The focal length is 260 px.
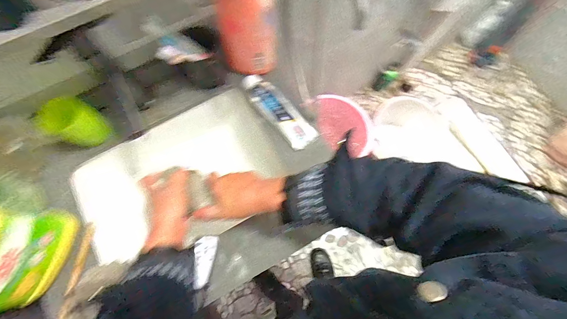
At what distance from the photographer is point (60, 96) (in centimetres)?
46.3

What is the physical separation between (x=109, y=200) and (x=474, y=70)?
1681 millimetres

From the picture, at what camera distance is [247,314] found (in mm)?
1115

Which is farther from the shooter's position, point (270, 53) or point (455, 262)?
point (270, 53)

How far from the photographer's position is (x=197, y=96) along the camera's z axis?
0.587 m

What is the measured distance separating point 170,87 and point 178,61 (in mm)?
119

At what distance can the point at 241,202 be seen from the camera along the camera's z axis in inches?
14.61

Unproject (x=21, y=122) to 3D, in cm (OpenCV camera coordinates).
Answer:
(-49.5, -6.9, 49.0)

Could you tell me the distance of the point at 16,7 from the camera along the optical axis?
301 mm

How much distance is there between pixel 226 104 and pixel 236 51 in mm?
131

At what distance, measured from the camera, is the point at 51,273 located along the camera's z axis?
0.446 m

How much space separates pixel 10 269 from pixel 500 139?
1.742 m

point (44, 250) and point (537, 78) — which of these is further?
point (537, 78)

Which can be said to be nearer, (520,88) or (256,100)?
(256,100)

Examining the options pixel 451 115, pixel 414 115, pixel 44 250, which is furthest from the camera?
pixel 451 115

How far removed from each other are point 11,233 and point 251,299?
94.3 centimetres

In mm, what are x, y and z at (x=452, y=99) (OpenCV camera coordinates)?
(869, -309, 1334)

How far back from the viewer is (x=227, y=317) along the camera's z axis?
3.595 ft

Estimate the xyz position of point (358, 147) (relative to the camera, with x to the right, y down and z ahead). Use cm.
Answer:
(32.0, -4.9, 110.1)

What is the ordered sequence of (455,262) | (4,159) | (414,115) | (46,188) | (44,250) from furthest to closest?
(414,115)
(46,188)
(4,159)
(44,250)
(455,262)

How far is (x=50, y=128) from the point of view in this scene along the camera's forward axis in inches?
19.15

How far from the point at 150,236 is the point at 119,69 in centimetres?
33.9

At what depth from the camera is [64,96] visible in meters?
0.467
